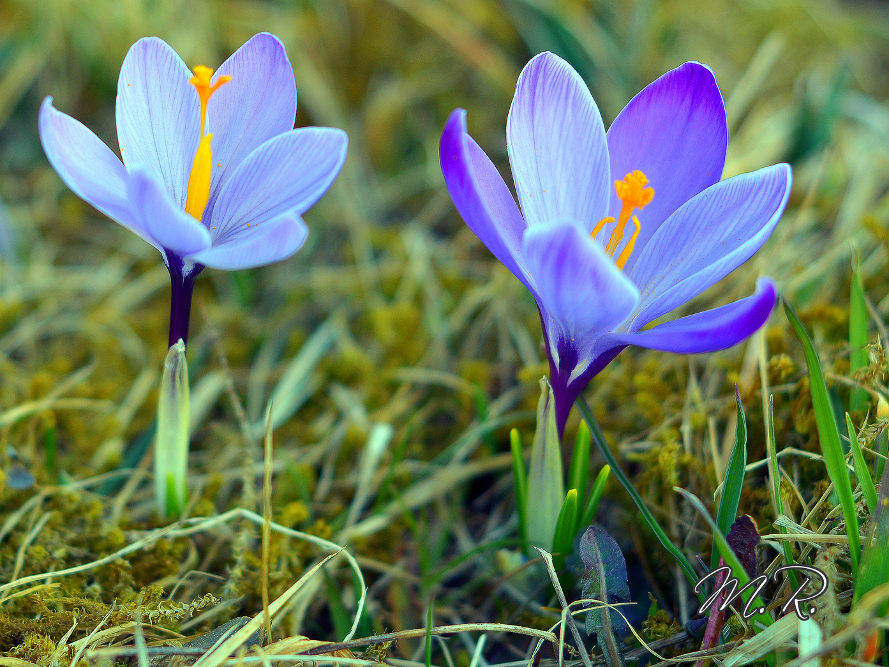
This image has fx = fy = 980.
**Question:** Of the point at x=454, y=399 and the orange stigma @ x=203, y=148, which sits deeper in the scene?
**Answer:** The point at x=454, y=399.

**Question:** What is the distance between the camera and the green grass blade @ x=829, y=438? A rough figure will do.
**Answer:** 13 centimetres.

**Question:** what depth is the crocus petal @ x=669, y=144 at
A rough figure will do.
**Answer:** 14 centimetres.

